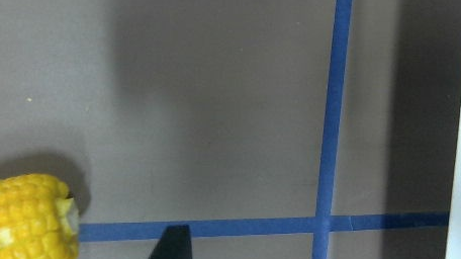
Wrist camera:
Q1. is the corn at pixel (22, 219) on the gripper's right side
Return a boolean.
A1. False

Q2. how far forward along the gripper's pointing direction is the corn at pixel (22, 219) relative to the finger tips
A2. 33 mm forward.

